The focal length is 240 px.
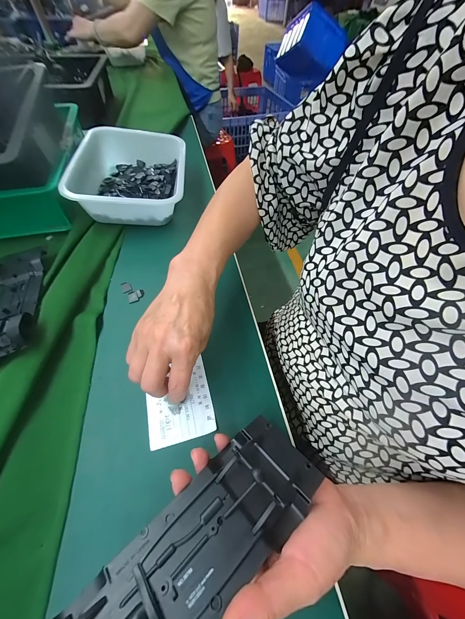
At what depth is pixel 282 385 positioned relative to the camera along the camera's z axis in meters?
0.365

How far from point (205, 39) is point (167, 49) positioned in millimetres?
159

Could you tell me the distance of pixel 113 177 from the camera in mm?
486

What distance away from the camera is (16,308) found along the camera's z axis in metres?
0.300

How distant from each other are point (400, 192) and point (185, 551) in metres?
0.289

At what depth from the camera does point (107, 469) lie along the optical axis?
0.753 ft

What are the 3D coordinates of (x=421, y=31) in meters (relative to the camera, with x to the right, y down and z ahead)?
(0.124, -0.182, 0.156)

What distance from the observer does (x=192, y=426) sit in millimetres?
253

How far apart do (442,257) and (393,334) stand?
61 millimetres

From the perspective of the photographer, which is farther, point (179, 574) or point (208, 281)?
point (208, 281)

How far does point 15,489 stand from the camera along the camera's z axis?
0.213 meters

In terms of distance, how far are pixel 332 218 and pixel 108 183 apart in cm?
45.0

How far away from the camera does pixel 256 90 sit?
1.924 meters

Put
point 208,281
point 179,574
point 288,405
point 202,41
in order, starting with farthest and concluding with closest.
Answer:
point 202,41, point 288,405, point 208,281, point 179,574

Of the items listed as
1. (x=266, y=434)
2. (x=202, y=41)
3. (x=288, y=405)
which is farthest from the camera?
(x=202, y=41)

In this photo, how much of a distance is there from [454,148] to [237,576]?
0.988ft

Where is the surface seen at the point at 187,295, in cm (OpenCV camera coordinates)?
(-4.4, -1.3, 23.1)

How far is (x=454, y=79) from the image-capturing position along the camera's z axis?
0.149m

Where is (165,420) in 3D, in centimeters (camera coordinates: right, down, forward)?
(-7.2, 12.0, 25.5)

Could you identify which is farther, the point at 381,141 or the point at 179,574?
the point at 381,141

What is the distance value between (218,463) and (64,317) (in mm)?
254

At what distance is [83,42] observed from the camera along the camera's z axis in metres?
1.019

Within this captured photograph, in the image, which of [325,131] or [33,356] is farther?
[33,356]
